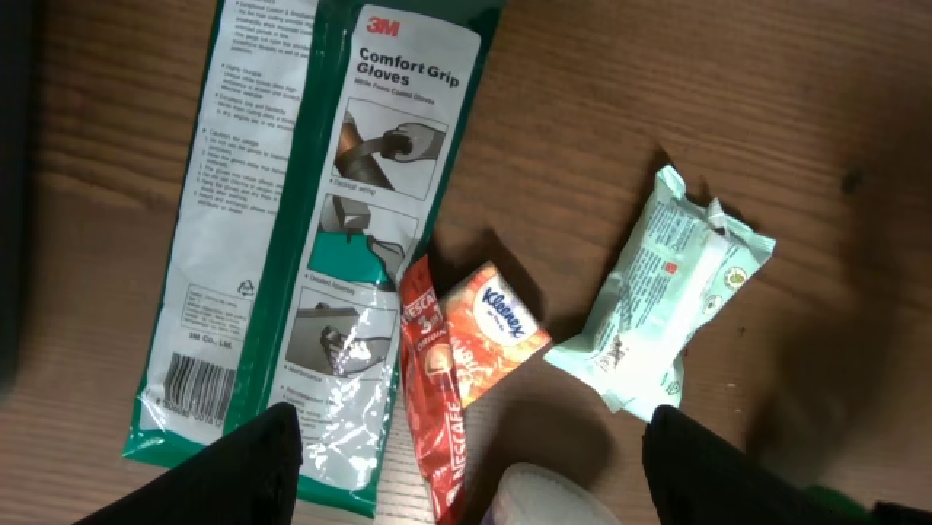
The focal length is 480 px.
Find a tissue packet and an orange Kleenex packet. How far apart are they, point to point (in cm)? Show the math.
Tissue packet: pixel (693, 254), depth ≈ 24.7 cm
Orange Kleenex packet: pixel (497, 334), depth ≈ 24.3 cm
Offset in the image plane ≈ 11.1 cm
Depth offset = 24.7 - 24.3 = 0.4 cm
Straight-line distance = sqrt(offset in the image plane^2 + depth offset^2) = sqrt(11.1^2 + 0.4^2) = 11.1 cm
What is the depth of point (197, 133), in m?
0.239
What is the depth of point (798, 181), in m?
0.283
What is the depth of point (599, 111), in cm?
26.6
